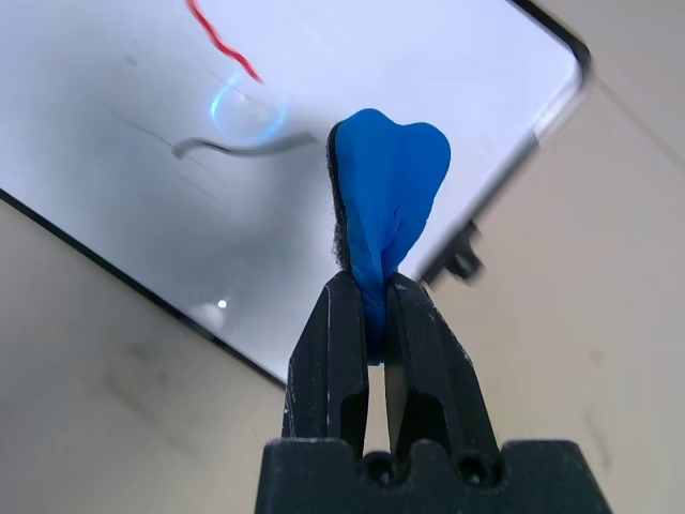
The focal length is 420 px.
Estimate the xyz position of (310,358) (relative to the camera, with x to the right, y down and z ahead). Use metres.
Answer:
(-0.005, 0.021, 0.088)

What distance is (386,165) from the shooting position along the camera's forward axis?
117 mm

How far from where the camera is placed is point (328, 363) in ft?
0.280

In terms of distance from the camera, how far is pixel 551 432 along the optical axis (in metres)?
0.238

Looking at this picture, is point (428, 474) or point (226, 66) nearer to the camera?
point (428, 474)

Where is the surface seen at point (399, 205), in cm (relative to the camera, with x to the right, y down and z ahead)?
(1.8, -1.4, 11.8)

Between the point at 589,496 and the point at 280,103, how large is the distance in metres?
0.165

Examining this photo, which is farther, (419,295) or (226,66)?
(226,66)

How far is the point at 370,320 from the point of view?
10.9 cm

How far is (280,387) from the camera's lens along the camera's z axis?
209mm

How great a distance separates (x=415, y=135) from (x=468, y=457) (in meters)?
0.088

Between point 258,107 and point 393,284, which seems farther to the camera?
point 258,107

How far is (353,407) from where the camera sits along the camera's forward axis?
79 mm

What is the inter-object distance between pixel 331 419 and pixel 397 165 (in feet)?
0.240

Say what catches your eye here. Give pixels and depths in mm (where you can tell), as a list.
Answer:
- board (193,161)
- eraser (384,197): 116 mm

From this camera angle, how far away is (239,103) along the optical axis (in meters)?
0.178

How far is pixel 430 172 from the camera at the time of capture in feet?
0.402

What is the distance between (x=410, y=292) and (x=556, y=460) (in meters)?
0.052
